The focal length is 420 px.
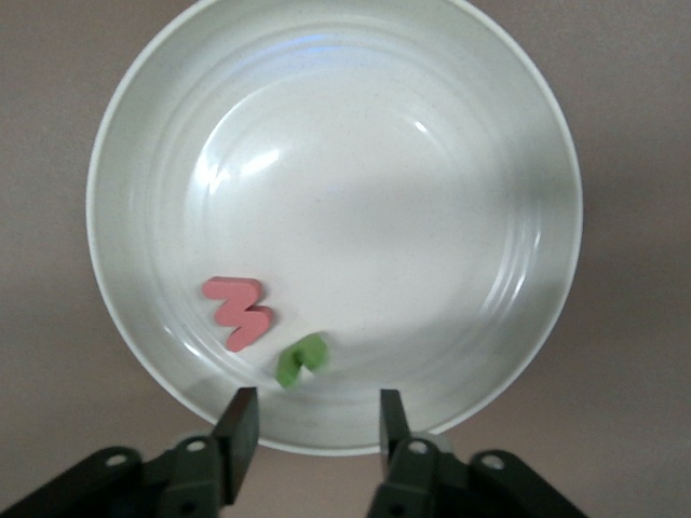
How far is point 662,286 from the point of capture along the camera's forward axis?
7.82 inches

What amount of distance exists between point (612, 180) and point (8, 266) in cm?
28.5

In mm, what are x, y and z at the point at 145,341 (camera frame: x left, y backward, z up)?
(88, -180, -35)

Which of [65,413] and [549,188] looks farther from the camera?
[65,413]

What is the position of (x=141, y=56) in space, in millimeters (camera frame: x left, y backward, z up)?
(75, -150, 74)

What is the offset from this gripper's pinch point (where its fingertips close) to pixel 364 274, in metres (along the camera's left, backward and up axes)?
(-0.018, -0.028, 0.053)

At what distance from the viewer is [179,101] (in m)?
0.17

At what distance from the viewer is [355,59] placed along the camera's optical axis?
16.7cm

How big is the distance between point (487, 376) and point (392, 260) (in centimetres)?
6.9

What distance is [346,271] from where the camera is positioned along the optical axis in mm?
191

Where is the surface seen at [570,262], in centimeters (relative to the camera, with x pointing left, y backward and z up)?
(-9.2, -17.2, -0.1)

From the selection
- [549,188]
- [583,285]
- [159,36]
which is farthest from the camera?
[583,285]

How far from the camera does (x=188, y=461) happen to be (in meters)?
0.11

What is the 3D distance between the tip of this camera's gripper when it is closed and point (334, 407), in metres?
0.04

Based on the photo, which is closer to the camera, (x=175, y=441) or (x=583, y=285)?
(x=583, y=285)

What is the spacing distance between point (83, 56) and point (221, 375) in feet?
0.50

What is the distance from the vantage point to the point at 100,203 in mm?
165

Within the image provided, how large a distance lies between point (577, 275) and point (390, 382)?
103 mm

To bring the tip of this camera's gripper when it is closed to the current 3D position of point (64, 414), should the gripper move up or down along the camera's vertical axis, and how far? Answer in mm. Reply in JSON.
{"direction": "down", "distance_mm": 21}

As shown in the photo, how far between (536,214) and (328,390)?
0.407 ft

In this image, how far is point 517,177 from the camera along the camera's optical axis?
0.17 meters

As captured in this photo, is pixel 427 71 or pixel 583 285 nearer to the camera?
pixel 427 71

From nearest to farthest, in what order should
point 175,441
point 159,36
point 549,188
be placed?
point 159,36, point 549,188, point 175,441

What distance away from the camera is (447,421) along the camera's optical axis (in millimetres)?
192

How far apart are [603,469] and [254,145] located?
9.56 inches

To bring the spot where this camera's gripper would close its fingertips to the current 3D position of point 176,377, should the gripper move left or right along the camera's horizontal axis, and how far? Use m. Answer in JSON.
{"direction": "left", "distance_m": 0.066}

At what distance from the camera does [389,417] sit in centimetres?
13.4
